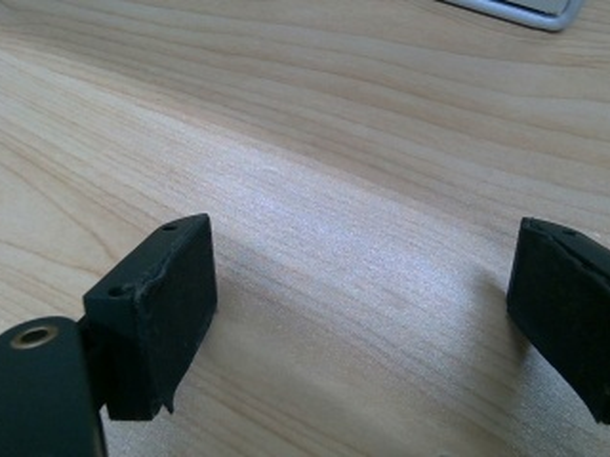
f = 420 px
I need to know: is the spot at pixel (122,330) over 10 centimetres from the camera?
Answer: No
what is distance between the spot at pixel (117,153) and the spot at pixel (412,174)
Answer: About 8.9 centimetres
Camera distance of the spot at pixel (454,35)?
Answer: About 14.7 centimetres
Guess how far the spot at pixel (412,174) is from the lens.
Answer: About 12.1 centimetres
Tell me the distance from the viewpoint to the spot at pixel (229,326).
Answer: About 10.3 centimetres
